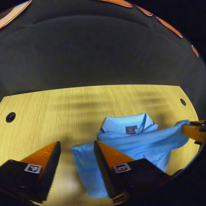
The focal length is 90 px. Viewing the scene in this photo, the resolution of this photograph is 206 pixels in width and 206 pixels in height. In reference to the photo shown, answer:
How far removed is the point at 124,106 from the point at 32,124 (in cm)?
36.0

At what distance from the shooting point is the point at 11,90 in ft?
0.929

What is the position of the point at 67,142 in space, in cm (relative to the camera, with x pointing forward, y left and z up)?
(23.9, 10.1, -13.7)

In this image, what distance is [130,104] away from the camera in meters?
0.365

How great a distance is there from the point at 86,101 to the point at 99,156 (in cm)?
28.0

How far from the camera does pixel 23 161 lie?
0.155 ft

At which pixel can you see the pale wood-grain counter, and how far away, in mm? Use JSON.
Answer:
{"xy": [54, 111], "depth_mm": 308}

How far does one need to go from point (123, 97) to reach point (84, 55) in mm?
241

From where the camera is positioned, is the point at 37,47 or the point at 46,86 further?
the point at 46,86

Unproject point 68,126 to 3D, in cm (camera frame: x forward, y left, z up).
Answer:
(27.6, 11.1, -8.9)

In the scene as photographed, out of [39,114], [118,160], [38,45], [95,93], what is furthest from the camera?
[95,93]

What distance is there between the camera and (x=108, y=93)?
397 millimetres

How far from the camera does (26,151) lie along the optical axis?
0.575 feet

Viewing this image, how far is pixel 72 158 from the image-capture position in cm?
20.8

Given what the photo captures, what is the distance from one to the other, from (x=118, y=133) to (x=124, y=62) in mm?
289

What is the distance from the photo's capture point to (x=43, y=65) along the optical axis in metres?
0.251

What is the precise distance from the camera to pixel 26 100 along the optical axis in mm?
319

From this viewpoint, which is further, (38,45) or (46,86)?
(46,86)

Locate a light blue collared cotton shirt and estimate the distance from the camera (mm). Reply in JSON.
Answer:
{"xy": [136, 143], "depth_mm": 234}
